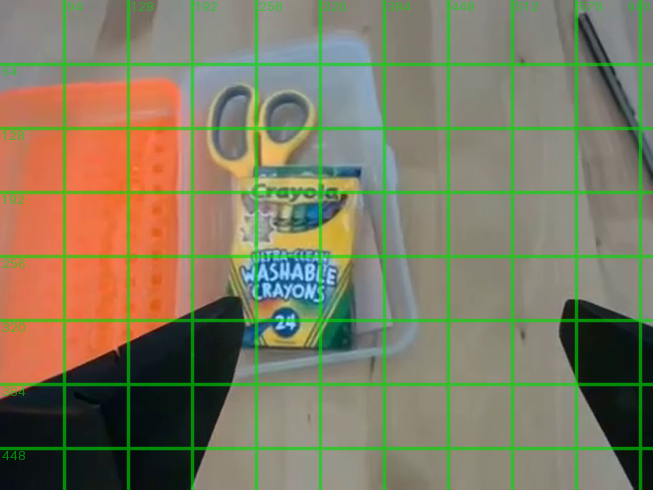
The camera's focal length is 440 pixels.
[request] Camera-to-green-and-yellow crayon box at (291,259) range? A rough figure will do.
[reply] ~10 in.
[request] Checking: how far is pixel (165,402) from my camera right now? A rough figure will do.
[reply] ~3 in.
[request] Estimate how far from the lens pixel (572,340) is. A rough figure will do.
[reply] ~4 in.
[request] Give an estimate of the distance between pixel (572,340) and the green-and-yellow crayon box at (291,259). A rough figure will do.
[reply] ~7 in.
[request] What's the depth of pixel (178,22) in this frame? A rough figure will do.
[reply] ~15 in.
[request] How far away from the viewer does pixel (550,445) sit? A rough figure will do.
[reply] ~9 in.
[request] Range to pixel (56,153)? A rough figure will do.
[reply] ~14 in.
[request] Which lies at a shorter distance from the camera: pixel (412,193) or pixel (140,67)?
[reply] Pixel (412,193).
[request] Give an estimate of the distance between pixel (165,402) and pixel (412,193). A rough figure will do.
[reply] ~10 in.
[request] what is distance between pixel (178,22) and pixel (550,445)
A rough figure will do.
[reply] ~17 in.
